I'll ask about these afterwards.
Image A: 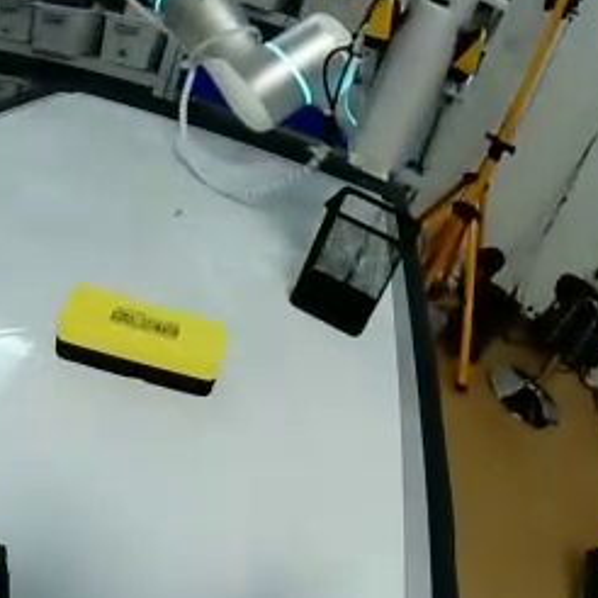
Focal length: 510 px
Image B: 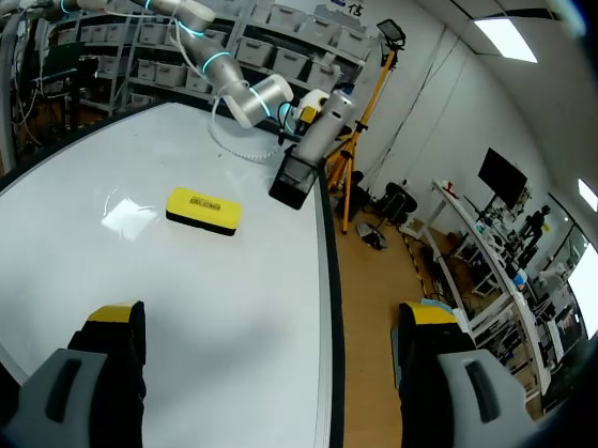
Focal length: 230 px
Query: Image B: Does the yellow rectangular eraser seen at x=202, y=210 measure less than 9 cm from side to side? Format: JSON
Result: {"result": true}
